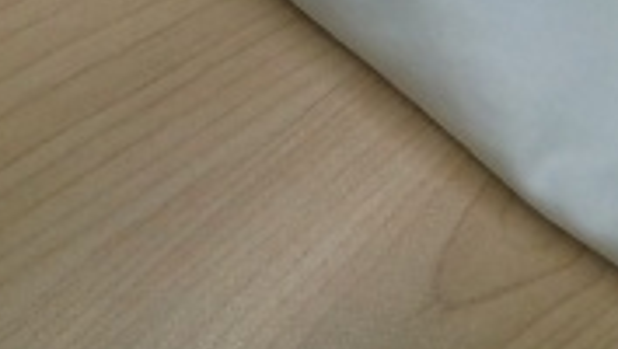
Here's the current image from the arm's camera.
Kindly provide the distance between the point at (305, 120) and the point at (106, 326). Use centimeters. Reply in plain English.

Measured point to point, the point at (305, 120) and the point at (106, 326) are 6cm apart.

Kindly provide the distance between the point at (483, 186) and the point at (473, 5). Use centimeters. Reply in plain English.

Measured point to point, the point at (483, 186) and the point at (473, 5) are 4cm apart.

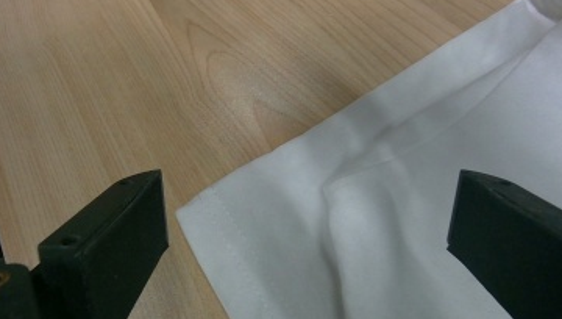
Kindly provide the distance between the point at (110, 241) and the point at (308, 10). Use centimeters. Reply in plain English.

Measured point to point, the point at (110, 241) and the point at (308, 10) are 17cm apart.

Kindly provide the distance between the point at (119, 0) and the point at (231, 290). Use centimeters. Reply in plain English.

Measured point to point, the point at (119, 0) and the point at (231, 290) are 19cm apart.

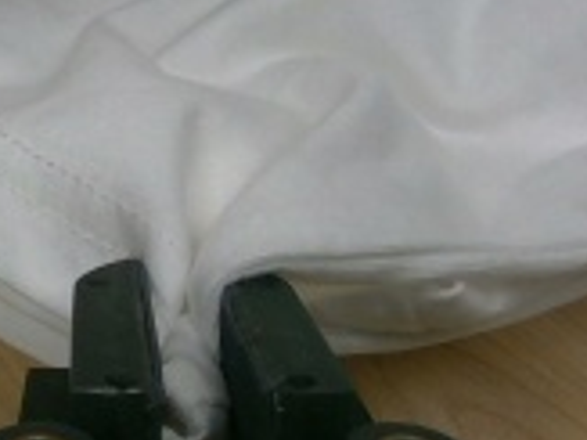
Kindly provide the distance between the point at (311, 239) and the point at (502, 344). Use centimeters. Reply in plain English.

Measured point to point, the point at (311, 239) and the point at (502, 344) are 8cm apart.

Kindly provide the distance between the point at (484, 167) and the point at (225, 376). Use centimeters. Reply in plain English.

Measured point to point, the point at (484, 167) and the point at (225, 376) are 7cm apart.

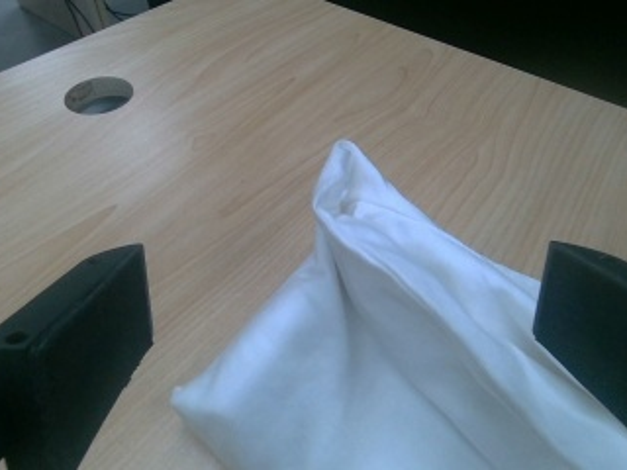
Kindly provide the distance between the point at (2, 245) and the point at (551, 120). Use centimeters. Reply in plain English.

Measured point to point, the point at (2, 245) and the point at (551, 120) are 37cm apart.

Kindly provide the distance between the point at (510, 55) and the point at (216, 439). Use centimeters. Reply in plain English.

Measured point to point, the point at (510, 55) and the point at (216, 439) are 40cm apart.

